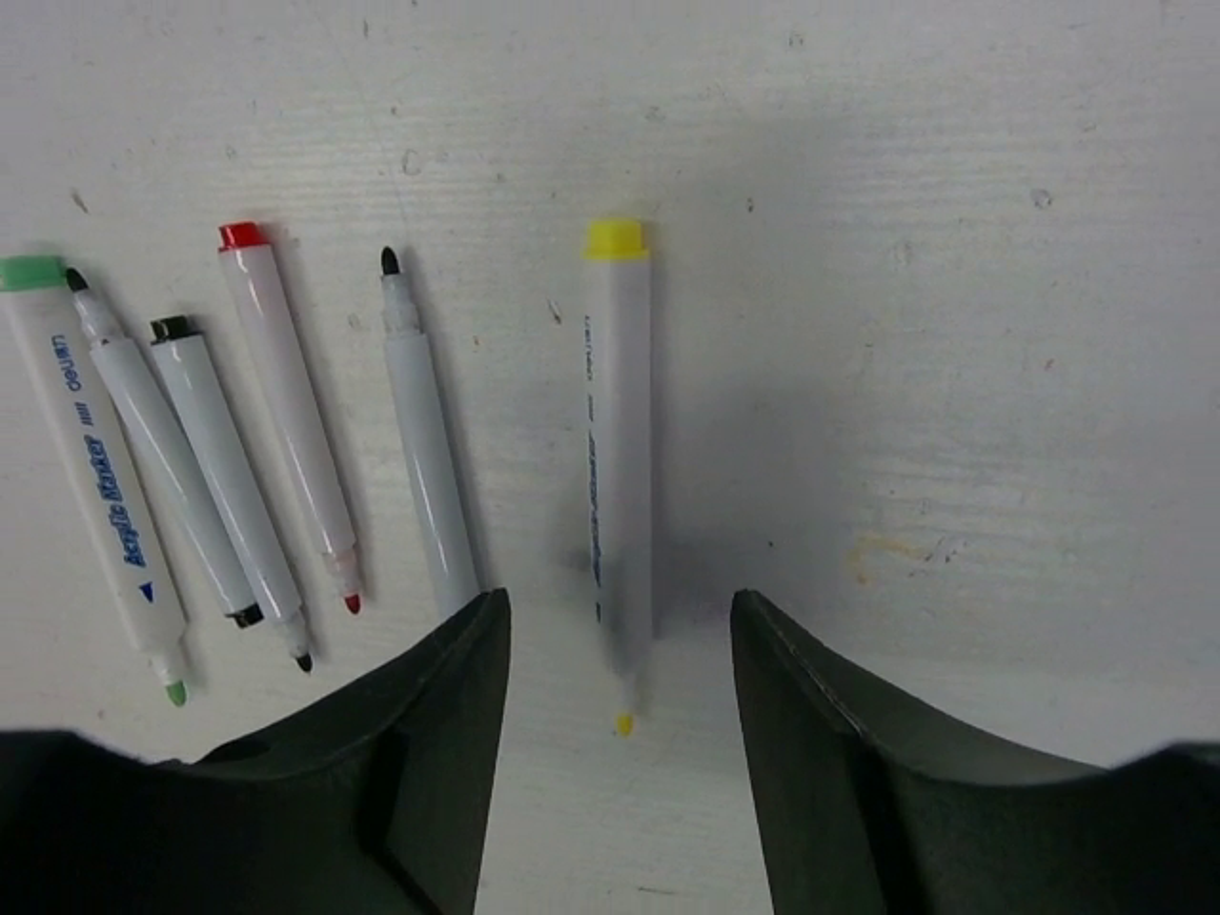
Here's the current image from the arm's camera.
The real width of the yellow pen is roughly 1.3cm.
